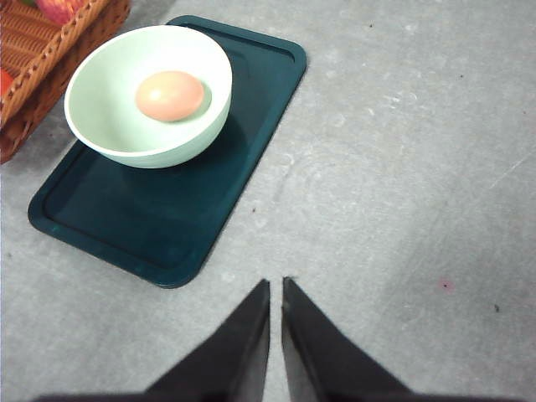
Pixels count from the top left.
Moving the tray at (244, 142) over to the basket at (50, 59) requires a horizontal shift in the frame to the left.
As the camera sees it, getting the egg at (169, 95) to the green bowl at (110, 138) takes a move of 4.7 cm left, 3.8 cm down and 0.9 cm back.
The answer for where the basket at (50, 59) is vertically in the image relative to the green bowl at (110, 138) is up.
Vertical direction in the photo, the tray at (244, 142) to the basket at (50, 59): up.
